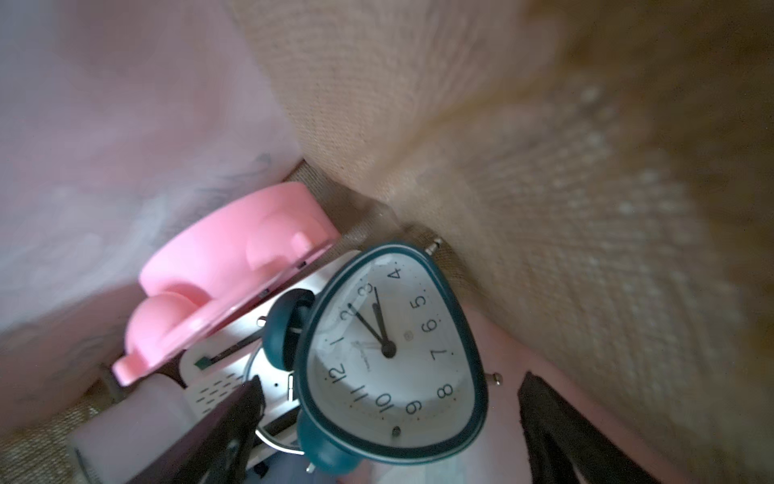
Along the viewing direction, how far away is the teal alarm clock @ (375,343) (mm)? The camera is 117mm from the teal alarm clock @ (375,343).
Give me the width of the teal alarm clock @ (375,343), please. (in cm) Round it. Around 7cm across.
